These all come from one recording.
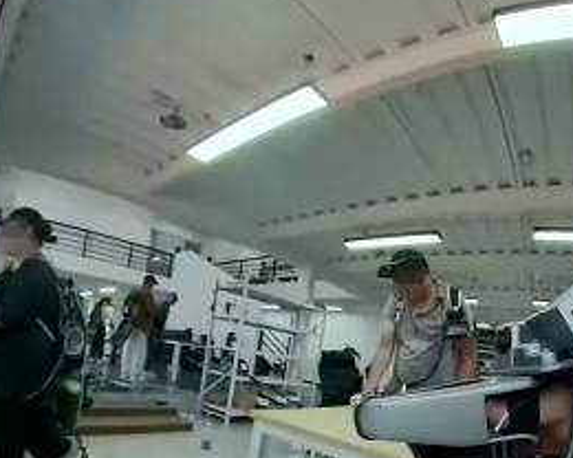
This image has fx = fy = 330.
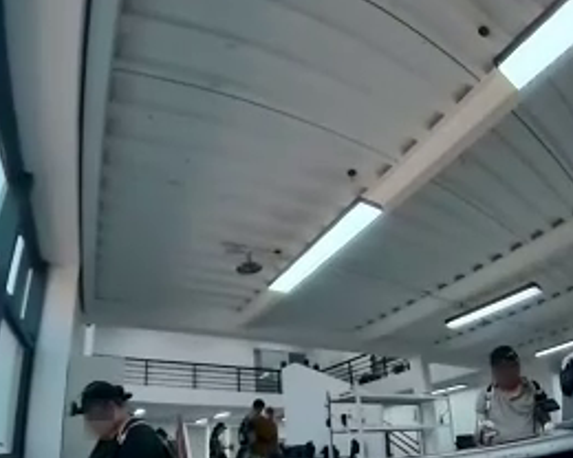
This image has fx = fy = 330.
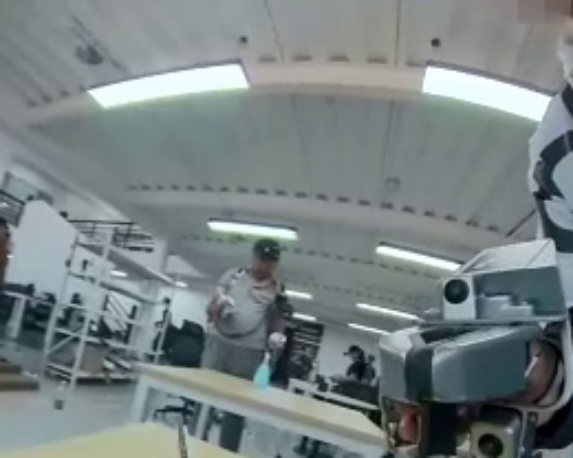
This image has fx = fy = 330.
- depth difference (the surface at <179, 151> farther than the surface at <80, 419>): 1.6 metres
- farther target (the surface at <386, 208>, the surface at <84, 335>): the surface at <386, 208>
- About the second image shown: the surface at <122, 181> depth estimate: 2.2 metres
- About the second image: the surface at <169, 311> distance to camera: 3.6 metres
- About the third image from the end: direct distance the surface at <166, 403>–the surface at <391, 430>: 3.9 metres
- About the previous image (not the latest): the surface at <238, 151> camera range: 2.2 metres
